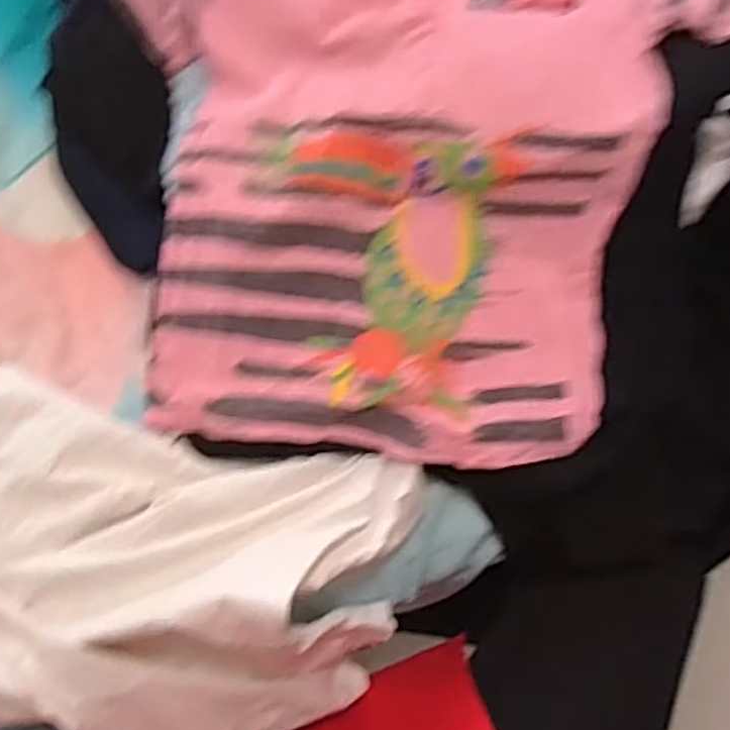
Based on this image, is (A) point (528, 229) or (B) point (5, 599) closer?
(B) point (5, 599)

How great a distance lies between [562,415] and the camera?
0.49 m

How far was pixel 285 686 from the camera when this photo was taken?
512 mm

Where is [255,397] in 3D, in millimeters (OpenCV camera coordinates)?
(-72, 22, 471)

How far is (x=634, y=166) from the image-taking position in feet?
1.59

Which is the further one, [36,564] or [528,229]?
[528,229]

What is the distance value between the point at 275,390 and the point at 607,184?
22.4 cm

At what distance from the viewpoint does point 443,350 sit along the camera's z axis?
19.26 inches

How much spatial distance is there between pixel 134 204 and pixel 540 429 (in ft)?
1.03

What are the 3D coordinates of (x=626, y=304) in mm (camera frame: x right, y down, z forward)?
(153, -32, 516)

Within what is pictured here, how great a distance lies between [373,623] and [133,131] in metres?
0.38

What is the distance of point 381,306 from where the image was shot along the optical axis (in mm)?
483

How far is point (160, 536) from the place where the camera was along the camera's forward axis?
1.466 feet

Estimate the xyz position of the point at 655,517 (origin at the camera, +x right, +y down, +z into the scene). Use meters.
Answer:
(0.185, 0.106, 0.539)

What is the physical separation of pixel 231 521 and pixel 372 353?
13.7 cm

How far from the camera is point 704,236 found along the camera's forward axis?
0.53 meters

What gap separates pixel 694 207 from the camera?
513 millimetres

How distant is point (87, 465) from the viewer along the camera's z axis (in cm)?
45.4

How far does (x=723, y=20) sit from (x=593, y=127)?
0.10m

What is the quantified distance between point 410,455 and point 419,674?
0.664ft
